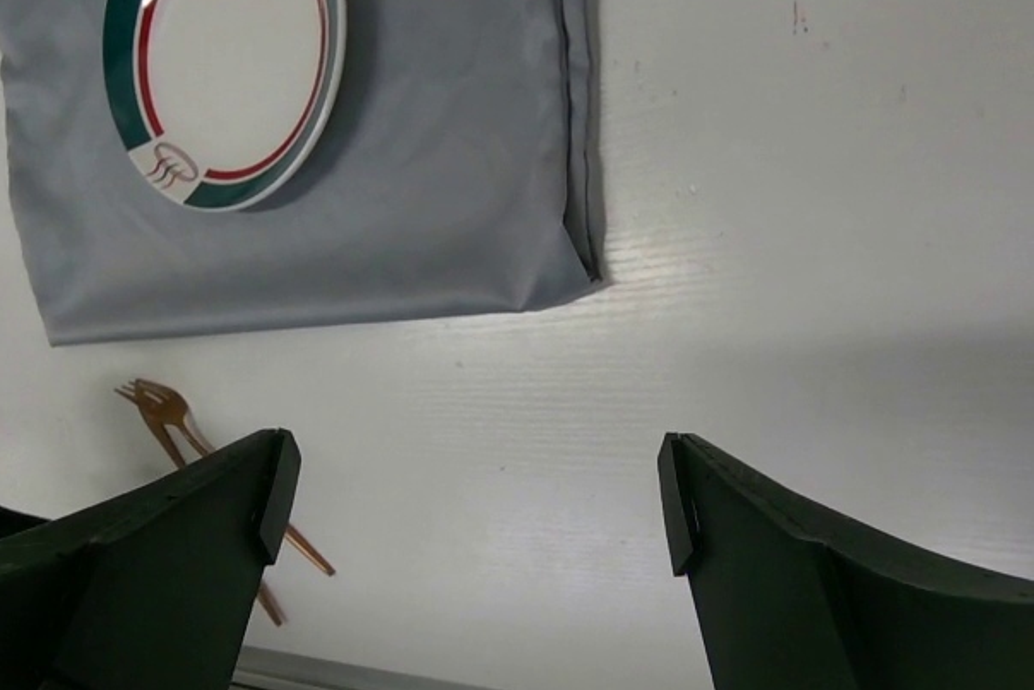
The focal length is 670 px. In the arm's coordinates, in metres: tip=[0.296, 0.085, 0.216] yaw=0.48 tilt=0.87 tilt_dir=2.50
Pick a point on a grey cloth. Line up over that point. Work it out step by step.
Grey cloth: pixel (442, 201)
Where the gripper would land: (679, 359)
Gap right in the image ≈ -0.129 m
Gap up in the image ≈ 0.079 m
Image right, in the arm's axes = (cos(yaw), sin(yaw)) = (cos(0.48), sin(0.48)) = (0.887, 0.462)
Image up, in the arm's axes = (-sin(yaw), cos(yaw)) = (-0.462, 0.887)
Move = gap right · image right + gap up · image up = -0.129 · (0.887, 0.462) + 0.079 · (-0.462, 0.887) = (-0.151, 0.010) m
New position = tip + move = (0.296, 0.085) + (-0.151, 0.010) = (0.145, 0.095) m
Distance to move = √((-0.151)² + 0.010²) = 0.151 m
Lined up before moving (within 0.02 m)? 0.151 ≥ 0.02, so no
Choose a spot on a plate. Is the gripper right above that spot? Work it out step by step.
Plate: pixel (221, 43)
Where the gripper would land: (679, 359)
Gap right in the image ≈ -0.286 m
Gap up in the image ≈ 0.185 m
Image right, in the arm's axes = (cos(yaw), sin(yaw)) = (cos(0.48), sin(0.48)) = (0.887, 0.462)
Image up, in the arm's axes = (-sin(yaw), cos(yaw)) = (-0.462, 0.887)
Move = gap right · image right + gap up · image up = -0.286 · (0.887, 0.462) + 0.185 · (-0.462, 0.887) = (-0.339, 0.032) m
New position = tip + move = (0.296, 0.085) + (-0.339, 0.032) = (-0.043, 0.117) m
Distance to move = √((-0.339)² + 0.032²) = 0.341 m
Lined up (within 0.02 m)? 0.341 ≥ 0.02, so no
